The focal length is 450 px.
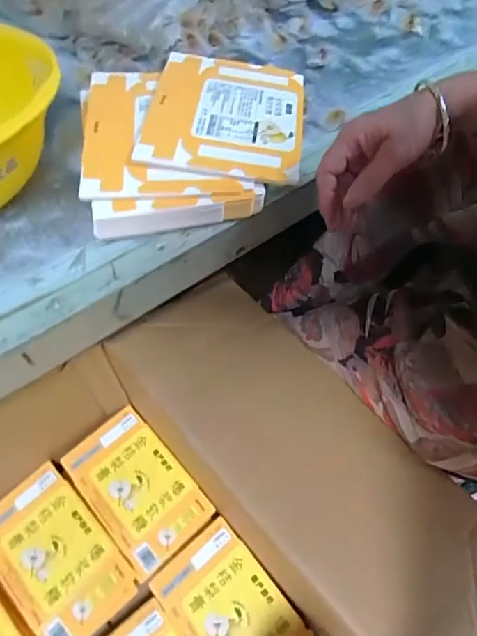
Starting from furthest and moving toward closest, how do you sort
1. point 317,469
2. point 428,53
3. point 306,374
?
point 428,53
point 306,374
point 317,469

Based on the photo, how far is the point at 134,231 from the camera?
0.361 metres

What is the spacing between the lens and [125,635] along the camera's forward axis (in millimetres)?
513

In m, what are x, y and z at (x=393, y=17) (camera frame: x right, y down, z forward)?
(0.200, -0.386, 0.557)

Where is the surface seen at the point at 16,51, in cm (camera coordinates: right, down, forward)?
(-17.8, -21.5, 35.9)

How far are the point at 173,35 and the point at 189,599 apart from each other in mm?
591

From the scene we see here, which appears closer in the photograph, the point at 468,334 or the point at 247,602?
the point at 468,334

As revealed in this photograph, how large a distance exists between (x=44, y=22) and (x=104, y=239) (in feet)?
0.992

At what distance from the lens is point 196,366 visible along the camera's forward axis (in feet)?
1.531

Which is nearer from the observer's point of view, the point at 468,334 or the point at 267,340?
the point at 468,334

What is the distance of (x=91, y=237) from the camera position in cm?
36.6

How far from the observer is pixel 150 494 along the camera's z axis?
21.41 inches

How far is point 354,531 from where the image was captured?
396 millimetres

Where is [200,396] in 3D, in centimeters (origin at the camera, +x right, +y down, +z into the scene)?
(-3.7, 7.7, 45.5)

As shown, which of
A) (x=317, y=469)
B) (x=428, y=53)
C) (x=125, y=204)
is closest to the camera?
(x=125, y=204)

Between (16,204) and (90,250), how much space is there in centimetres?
8.0

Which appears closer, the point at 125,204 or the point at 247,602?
the point at 125,204

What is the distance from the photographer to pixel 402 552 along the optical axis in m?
0.384

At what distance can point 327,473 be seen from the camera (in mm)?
425

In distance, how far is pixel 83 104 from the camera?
0.411 metres

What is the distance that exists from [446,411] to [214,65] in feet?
1.282

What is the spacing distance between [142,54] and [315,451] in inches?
17.44

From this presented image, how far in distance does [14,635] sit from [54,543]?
85mm
